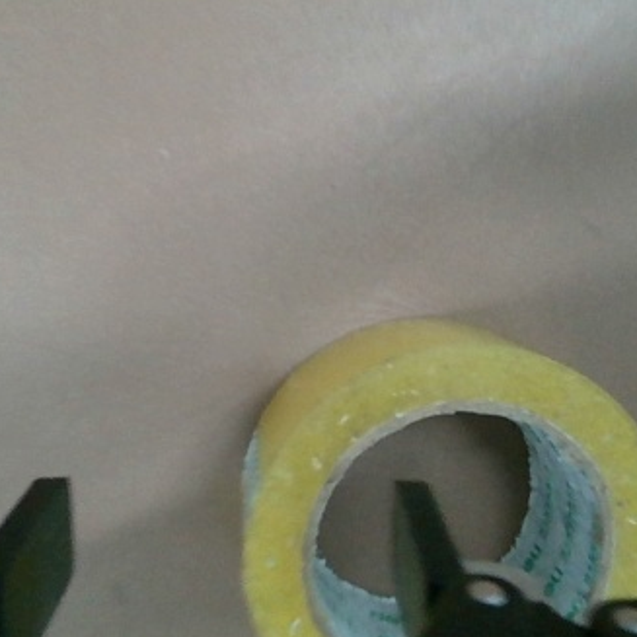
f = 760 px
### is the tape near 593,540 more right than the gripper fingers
Yes.

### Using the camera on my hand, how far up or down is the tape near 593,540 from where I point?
Around 1.6 cm down, I think.

